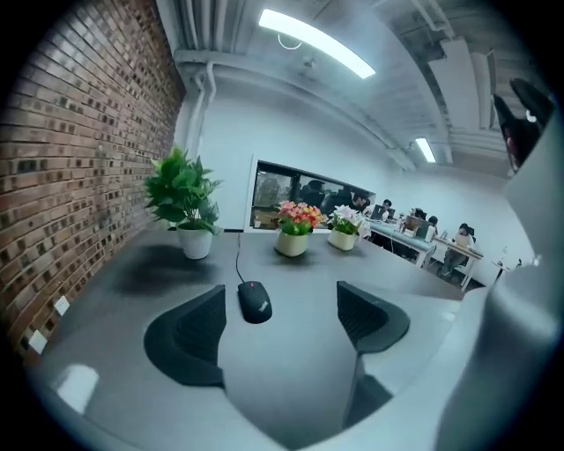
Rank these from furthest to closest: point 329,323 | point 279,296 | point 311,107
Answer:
point 311,107, point 279,296, point 329,323

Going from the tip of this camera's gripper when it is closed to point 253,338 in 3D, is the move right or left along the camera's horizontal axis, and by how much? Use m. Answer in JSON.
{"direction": "left", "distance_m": 0.060}

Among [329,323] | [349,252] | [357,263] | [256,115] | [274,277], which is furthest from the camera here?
[256,115]

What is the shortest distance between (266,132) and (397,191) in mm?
4190

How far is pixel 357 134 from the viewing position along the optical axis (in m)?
2.648

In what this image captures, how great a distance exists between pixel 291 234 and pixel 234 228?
1998 mm

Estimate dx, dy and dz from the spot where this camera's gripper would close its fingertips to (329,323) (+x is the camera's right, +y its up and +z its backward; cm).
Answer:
(8.5, -15.7, -11.8)

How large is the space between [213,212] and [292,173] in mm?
2341

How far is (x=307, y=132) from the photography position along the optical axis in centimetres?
224.6

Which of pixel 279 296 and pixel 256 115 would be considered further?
pixel 256 115

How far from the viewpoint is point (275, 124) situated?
1.994 meters

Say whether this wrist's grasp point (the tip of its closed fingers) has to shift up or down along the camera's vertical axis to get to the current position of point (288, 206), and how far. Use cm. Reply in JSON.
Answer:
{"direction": "up", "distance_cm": 11.0}

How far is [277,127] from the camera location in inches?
79.57

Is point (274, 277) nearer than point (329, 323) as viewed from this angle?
No

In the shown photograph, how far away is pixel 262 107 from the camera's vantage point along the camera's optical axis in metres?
1.817

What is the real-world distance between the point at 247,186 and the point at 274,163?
623 mm

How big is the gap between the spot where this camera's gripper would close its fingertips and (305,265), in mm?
349

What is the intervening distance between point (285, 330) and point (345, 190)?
333.5 cm

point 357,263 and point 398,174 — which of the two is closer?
point 357,263

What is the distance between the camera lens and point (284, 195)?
2589mm

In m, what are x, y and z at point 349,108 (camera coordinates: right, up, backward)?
(1.165, 2.026, -1.802)

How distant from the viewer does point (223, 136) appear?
1746 mm

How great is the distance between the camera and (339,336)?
0.648 ft

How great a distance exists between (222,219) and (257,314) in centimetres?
215.6

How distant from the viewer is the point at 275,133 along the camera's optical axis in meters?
2.046

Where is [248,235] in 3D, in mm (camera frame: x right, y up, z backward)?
(-163, -61, -591)

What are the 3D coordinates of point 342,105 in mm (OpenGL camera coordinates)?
(1000, 2009, -1735)
